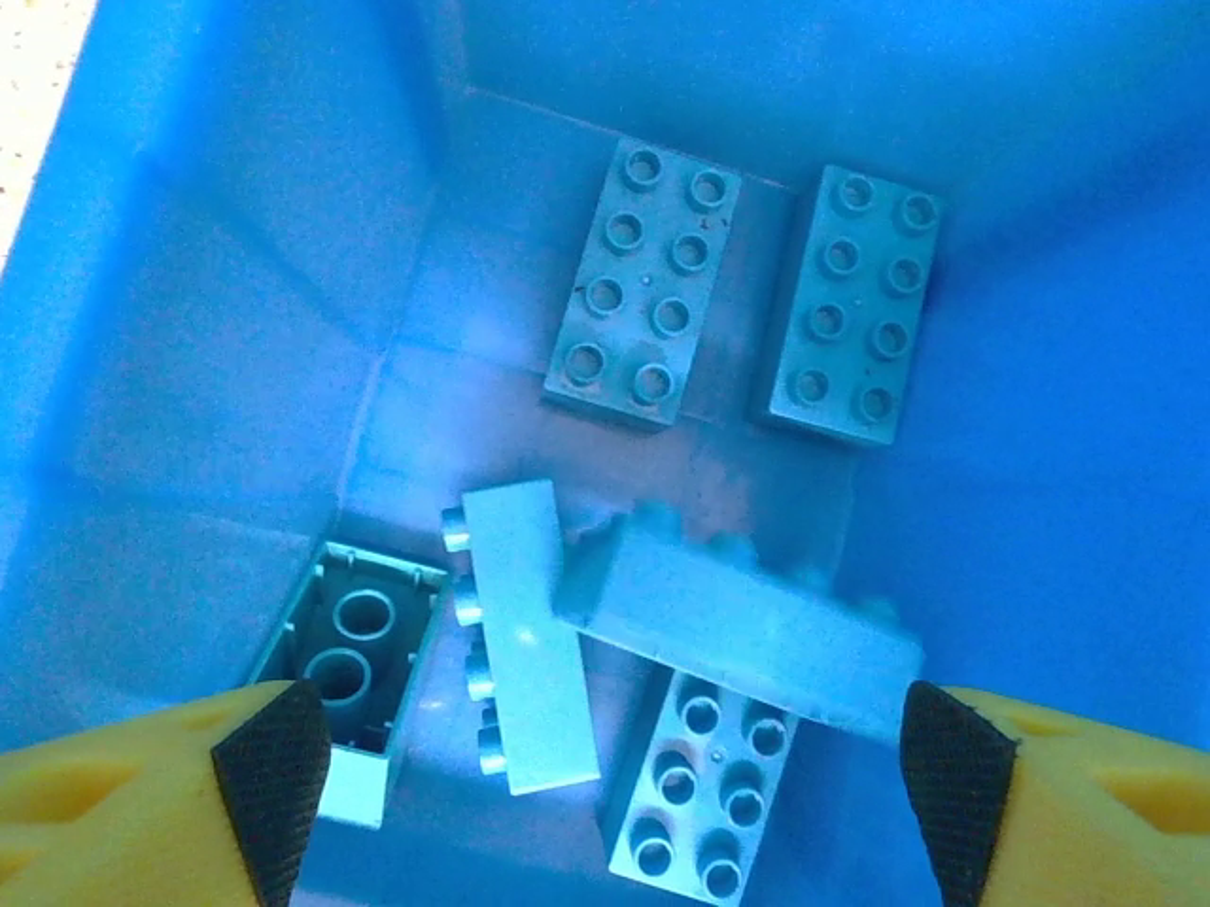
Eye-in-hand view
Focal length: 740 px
(1) Is the light blue lego near column 662, row 222 narrow enough for a parallel gripper with a 7.5 centimeters stroke?
Solution: yes
(2) For reaching the light blue brick near column 691, row 609, does the light blue lego near column 662, row 222 go up or down in the picture?
Solution: down
